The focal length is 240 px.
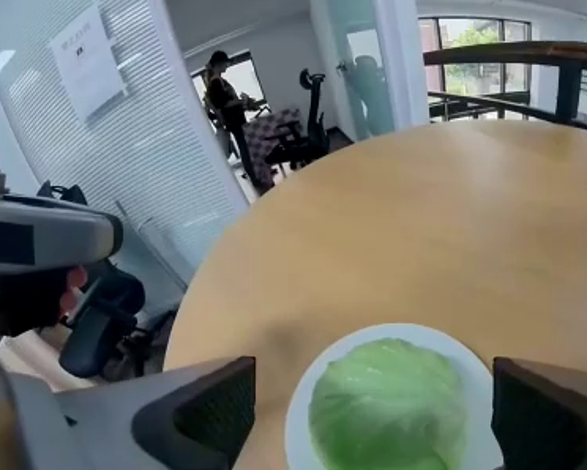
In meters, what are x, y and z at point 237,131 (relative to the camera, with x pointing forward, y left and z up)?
(2.697, 0.668, 1.148)

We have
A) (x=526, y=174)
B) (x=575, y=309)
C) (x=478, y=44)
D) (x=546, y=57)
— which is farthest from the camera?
(x=478, y=44)

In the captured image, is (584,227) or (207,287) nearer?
(584,227)

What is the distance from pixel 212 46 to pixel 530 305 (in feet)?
15.196

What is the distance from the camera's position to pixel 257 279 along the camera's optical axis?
1.063 ft

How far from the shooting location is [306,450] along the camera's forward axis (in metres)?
0.134

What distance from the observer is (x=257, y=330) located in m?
0.253

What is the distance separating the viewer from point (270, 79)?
3581mm

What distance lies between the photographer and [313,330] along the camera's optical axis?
221 mm

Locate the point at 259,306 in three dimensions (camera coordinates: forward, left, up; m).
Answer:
(0.281, 0.041, -0.082)

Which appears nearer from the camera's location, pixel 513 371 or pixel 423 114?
pixel 513 371

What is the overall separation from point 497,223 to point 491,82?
6.052 metres

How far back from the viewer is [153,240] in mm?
1366

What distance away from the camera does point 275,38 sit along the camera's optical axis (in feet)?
10.501

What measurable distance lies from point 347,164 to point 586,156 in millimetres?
515

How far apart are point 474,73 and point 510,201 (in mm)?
5741

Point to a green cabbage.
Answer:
[387, 417]

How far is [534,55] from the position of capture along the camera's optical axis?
37.5 centimetres
